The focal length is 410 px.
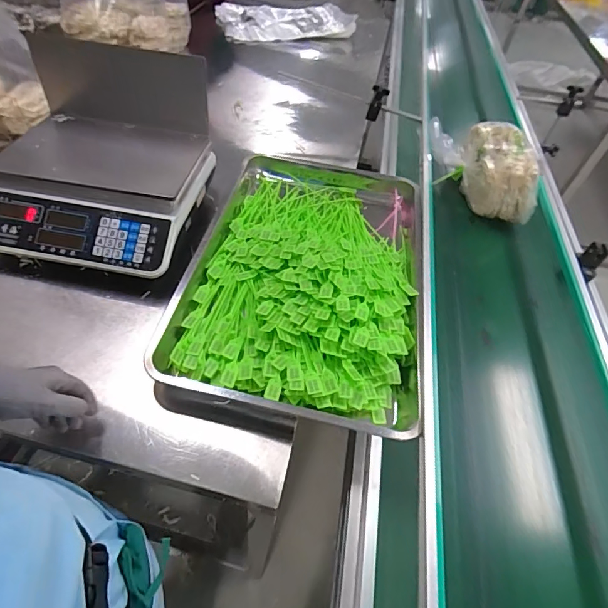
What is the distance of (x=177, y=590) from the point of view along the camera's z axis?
1.108m

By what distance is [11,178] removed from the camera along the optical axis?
65.8cm

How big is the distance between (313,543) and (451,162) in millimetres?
1108

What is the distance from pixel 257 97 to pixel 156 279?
0.803m

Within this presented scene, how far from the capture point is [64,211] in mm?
664

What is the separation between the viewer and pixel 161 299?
68.1 centimetres

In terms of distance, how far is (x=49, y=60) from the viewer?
0.795 meters

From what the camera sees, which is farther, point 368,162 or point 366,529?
point 368,162

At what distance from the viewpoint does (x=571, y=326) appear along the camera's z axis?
0.825 meters

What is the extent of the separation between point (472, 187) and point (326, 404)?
0.700 metres

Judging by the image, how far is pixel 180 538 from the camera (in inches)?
44.39

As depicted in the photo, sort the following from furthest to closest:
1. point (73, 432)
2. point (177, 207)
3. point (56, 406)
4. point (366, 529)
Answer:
1. point (177, 207)
2. point (366, 529)
3. point (73, 432)
4. point (56, 406)

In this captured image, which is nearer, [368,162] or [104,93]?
[104,93]

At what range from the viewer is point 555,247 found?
0.912m

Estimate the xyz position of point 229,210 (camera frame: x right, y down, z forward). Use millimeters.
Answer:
(-159, -199, 849)

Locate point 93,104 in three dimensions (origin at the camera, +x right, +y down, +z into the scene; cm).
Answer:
(-46.3, -43.9, 85.4)

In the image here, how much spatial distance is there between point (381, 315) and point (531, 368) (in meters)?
0.408

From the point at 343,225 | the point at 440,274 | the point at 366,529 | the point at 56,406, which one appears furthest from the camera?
the point at 440,274

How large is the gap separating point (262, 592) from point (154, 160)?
1127 mm

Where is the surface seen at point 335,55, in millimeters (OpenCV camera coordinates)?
(125, -997, 1586)

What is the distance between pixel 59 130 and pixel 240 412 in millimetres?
656

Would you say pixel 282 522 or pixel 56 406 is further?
pixel 282 522

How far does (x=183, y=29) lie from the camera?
4.143 feet
